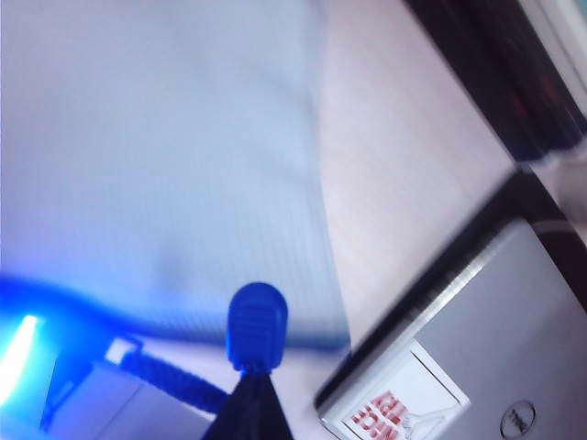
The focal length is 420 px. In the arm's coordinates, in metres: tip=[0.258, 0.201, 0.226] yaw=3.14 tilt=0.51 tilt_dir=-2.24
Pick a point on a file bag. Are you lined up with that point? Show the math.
File bag: at (155, 165)
Going straight down, the gripper lands at: (194, 230)
Gap right in the picture: about -0.023 m
Gap up in the picture: about 0.043 m
Picture right, in the arm's axes = (cos(yaw), sin(yaw)) = (cos(3.14), sin(3.14)) = (-1.000, 0.002)
Picture up, in the arm's axes = (-sin(yaw), cos(yaw)) = (-0.002, -1.000)
Move = gap right * picture right + gap up * picture up = -0.023 * (-1.000, 0.002) + 0.043 * (-0.002, -1.000) = (0.023, -0.043) m
Goal = tip + move = (0.258, 0.201) + (0.023, -0.043) = (0.281, 0.158) m
Distance to move = sqrt(0.023^2 + (-0.043)^2) = 0.049 m
Lined up (within 0.02 m)? 0.049 >= 0.02, so no
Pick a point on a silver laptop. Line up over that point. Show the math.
Silver laptop: at (495, 348)
Going straight down, the gripper lands at: (194, 230)
Gap right in the picture: about 0.240 m
Gap up in the picture: about -0.108 m
Picture right, in the arm's axes = (cos(yaw), sin(yaw)) = (cos(3.14), sin(3.14)) = (-1.000, 0.002)
Picture up, in the arm's axes = (-sin(yaw), cos(yaw)) = (-0.002, -1.000)
Move = gap right * picture right + gap up * picture up = 0.240 * (-1.000, 0.002) + (-0.108) * (-0.002, -1.000) = (-0.240, 0.108) m
Goal = tip + move = (0.258, 0.201) + (-0.240, 0.108) = (0.018, 0.309) m
Distance to move = sqrt((-0.240)^2 + 0.108^2) = 0.263 m
Already lined up (within 0.02 m)? 0.263 >= 0.02, so no
